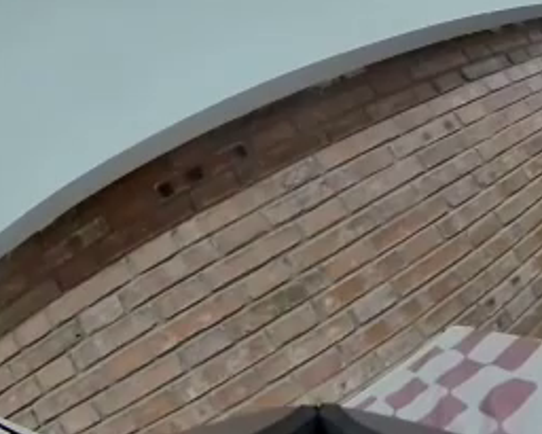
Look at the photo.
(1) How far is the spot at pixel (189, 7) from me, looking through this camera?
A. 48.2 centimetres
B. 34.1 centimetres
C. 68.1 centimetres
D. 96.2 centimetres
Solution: C.
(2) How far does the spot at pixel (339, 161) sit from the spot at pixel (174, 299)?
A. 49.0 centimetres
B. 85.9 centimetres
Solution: A.
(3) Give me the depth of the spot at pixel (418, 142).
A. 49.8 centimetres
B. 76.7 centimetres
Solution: B.
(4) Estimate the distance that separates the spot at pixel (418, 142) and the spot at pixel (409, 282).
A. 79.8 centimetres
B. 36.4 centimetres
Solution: B.
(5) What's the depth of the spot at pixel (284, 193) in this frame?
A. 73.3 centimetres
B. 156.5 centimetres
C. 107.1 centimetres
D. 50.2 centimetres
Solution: A.
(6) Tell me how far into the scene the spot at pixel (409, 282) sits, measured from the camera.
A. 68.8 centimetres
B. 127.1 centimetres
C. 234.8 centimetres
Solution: A.
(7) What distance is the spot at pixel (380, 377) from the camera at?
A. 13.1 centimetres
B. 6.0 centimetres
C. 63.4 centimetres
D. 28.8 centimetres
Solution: C.
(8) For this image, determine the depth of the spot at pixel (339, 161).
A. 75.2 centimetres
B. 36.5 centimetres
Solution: A.
